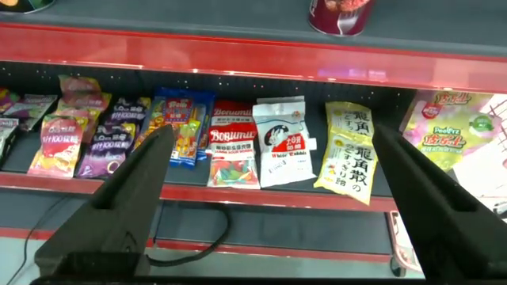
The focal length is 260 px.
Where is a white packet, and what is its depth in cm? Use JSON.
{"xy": [279, 118], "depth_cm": 68.3}
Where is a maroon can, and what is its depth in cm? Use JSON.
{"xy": [338, 16], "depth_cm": 26.8}
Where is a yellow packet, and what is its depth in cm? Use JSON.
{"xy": [349, 161], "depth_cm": 65.8}
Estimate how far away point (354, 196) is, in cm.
61.0
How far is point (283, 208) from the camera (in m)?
1.014
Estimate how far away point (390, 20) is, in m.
0.305
